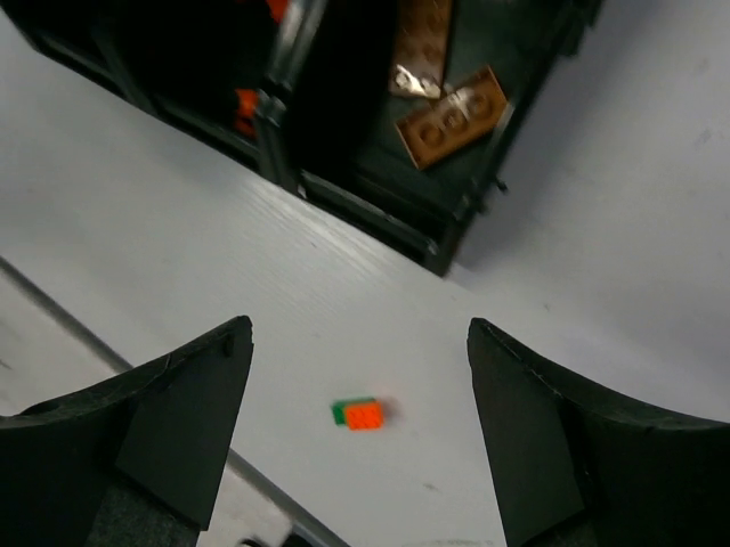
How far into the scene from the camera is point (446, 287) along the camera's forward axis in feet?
0.973

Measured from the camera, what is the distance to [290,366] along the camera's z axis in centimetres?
34.6

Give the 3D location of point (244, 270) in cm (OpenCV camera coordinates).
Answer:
(-10.0, 0.0, 34.7)

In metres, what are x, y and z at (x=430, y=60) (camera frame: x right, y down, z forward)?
(0.034, -0.125, 0.266)

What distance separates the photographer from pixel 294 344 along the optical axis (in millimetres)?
342

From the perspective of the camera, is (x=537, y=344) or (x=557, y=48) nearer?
(x=557, y=48)

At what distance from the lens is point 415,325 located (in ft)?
1.010

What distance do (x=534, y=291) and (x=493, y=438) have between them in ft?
0.583

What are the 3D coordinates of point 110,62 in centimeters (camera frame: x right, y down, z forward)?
(-16.7, -13.2, 28.0)

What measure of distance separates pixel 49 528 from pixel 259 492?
1.138 ft

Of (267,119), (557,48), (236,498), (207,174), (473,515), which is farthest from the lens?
(236,498)

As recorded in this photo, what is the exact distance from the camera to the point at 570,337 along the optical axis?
0.276 m

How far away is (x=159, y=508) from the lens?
8.7 centimetres

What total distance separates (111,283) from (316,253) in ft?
0.677

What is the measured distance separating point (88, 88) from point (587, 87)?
15.00 inches

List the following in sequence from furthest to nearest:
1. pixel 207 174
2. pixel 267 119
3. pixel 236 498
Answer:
pixel 236 498 → pixel 207 174 → pixel 267 119

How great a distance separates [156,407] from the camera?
0.283ft

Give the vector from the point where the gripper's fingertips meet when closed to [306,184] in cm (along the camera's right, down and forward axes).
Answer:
(-3.6, -7.2, 12.5)

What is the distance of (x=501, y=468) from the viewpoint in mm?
110

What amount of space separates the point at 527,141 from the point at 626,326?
12.5cm

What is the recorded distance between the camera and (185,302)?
1.218ft

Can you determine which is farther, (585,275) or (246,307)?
(246,307)

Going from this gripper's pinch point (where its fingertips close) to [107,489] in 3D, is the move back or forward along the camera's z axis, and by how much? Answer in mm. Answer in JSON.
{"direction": "back", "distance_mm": 79}

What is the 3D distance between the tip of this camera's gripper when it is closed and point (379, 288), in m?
0.164

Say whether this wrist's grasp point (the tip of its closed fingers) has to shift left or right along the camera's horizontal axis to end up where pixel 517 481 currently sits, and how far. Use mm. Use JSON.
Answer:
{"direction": "right", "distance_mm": 37}

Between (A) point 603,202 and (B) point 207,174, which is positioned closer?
(A) point 603,202

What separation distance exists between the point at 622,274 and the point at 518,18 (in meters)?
0.160
